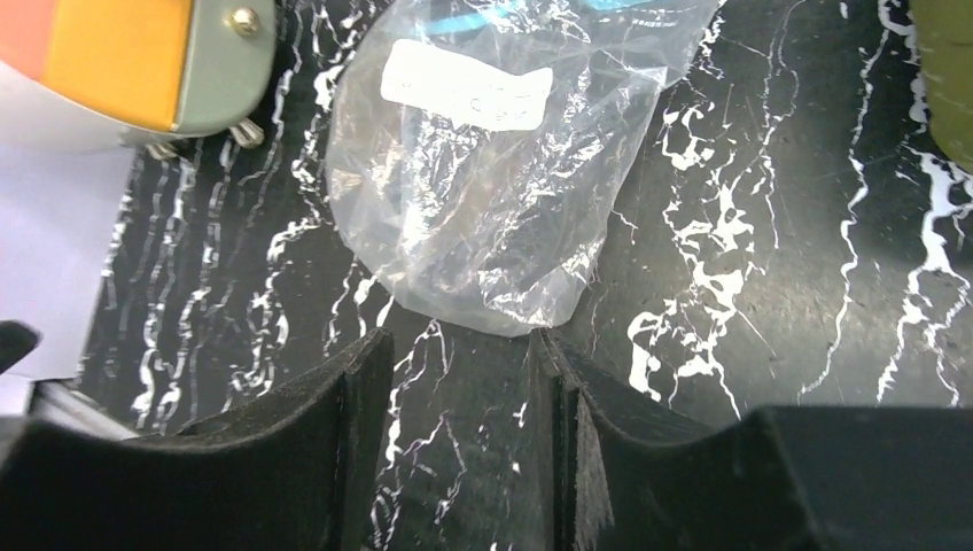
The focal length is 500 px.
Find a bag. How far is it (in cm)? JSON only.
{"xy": [498, 92], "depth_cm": 30.3}
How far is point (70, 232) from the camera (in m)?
0.540
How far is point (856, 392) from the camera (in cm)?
25.9
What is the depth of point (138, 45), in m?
0.345
